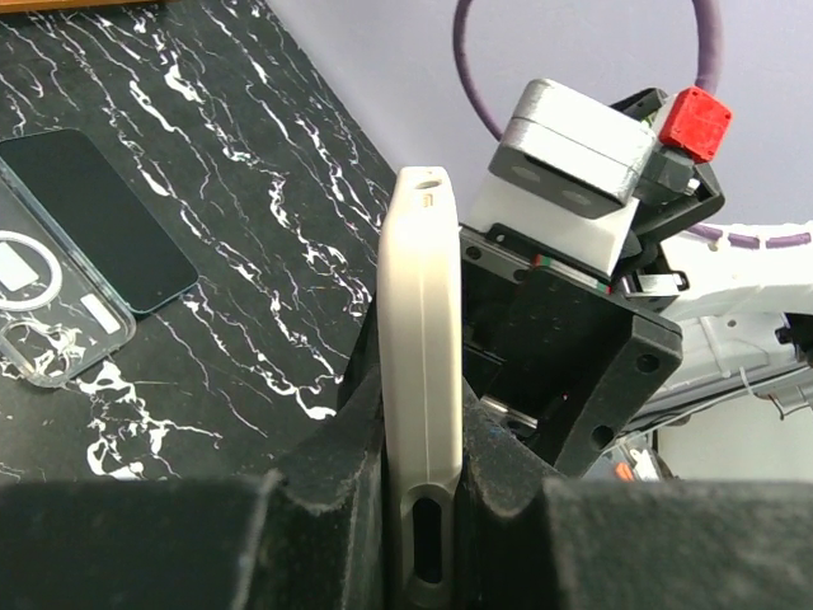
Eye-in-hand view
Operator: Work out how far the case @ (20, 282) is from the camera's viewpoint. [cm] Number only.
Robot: 34.1
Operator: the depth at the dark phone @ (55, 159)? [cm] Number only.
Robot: 38.8
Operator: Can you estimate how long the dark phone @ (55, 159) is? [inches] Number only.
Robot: 5.7
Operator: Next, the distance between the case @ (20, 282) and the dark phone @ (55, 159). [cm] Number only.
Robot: 10.2
